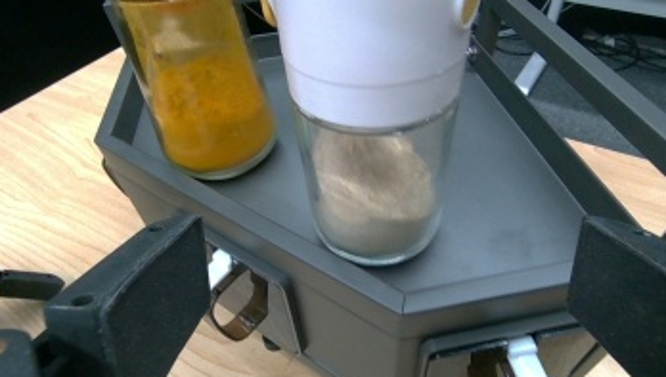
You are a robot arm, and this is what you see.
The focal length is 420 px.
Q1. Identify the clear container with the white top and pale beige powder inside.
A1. It is a glass seasoning jar.

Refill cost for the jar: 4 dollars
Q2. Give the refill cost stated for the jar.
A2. 4 dollars

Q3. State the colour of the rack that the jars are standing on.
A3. The rack is dark grey.

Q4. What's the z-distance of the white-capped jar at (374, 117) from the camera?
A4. 12 cm

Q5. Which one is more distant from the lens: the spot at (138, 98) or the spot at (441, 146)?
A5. The spot at (138, 98)

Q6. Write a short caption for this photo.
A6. Two jars of powder on a metal rack

